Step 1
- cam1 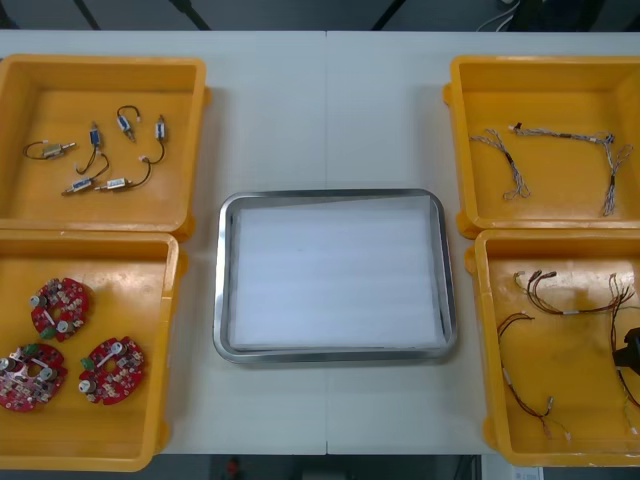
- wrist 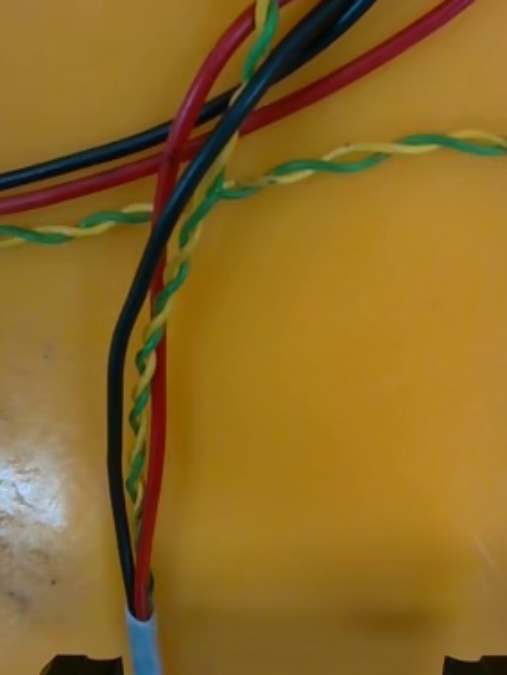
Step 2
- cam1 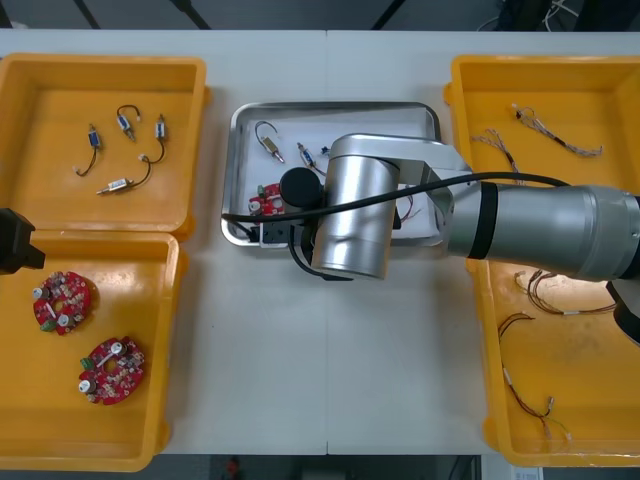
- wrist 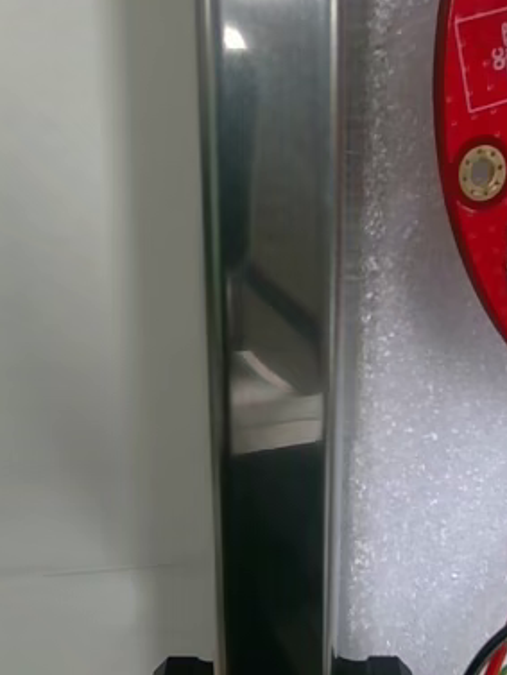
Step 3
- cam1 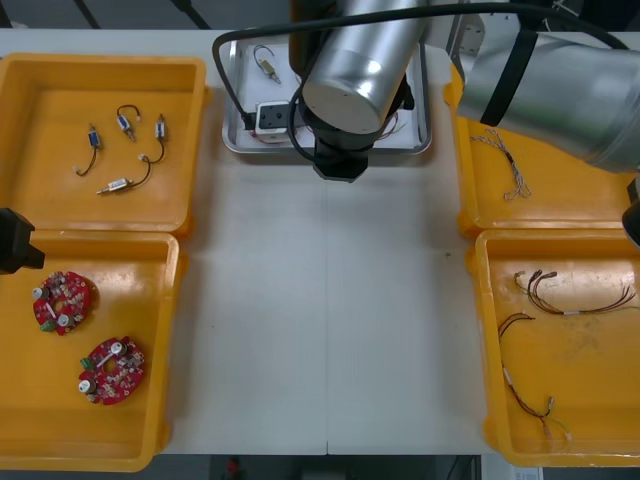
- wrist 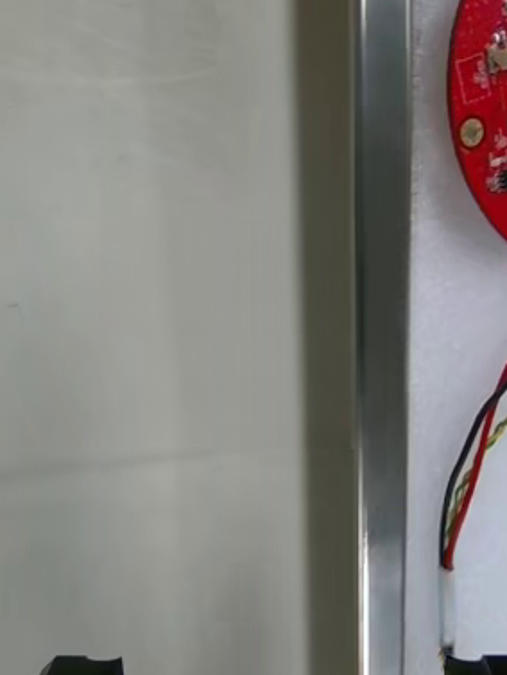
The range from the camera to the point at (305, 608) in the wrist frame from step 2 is 8.1 centimeters.
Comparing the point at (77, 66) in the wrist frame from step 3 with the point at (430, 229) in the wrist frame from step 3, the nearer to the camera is the point at (77, 66) in the wrist frame from step 3.
